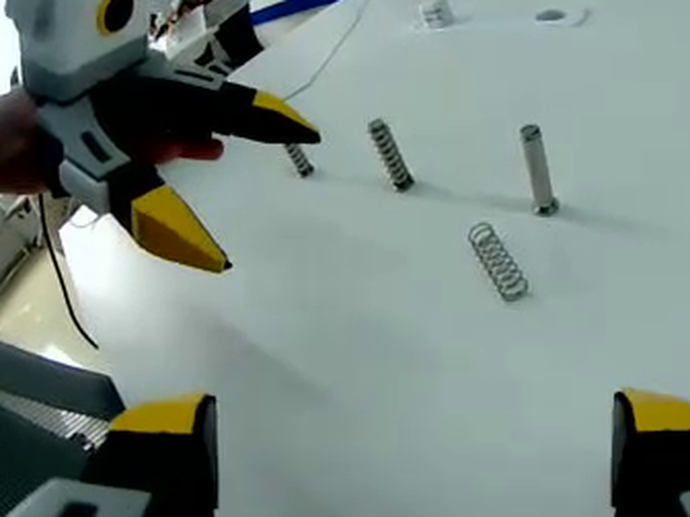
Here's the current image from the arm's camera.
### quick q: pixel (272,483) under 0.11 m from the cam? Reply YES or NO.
NO

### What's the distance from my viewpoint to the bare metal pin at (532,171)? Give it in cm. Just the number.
22.2

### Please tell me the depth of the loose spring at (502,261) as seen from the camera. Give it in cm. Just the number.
22.5

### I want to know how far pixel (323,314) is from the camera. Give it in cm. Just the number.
27.1

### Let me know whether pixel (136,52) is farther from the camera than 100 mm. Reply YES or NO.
YES

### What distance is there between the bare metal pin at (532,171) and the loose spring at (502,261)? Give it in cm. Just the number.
5.4

